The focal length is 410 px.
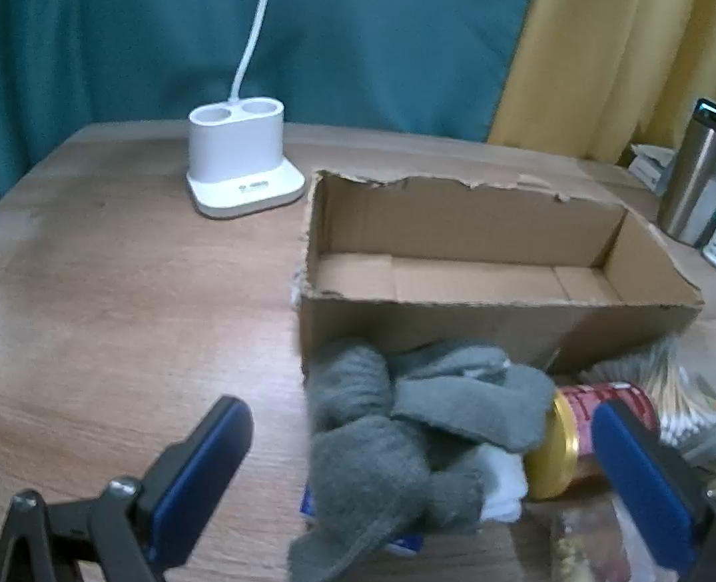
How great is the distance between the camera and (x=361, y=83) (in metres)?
0.473

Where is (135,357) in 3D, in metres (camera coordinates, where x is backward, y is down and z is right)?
(-0.224, 0.040, -0.139)

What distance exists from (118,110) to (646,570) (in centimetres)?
71.0

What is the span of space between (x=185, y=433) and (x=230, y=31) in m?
0.454

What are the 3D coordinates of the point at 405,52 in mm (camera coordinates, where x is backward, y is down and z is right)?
(-439, -293, 50)

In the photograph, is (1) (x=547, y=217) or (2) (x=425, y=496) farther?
(1) (x=547, y=217)

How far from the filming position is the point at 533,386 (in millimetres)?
165

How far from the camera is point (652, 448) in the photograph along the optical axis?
0.235 feet

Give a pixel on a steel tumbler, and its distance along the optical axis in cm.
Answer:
[697, 175], 33.0 cm

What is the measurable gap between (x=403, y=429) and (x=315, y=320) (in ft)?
0.219

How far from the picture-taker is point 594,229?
292 mm

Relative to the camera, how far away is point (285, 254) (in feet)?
1.012

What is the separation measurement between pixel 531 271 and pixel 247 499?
0.865ft

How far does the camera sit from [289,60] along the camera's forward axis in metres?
0.449

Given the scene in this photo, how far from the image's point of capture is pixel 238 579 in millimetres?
142

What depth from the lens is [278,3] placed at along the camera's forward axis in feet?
1.284

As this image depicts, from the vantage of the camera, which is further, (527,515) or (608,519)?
(527,515)

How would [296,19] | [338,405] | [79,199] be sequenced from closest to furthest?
[338,405]
[79,199]
[296,19]

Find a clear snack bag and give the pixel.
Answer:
(601, 563)
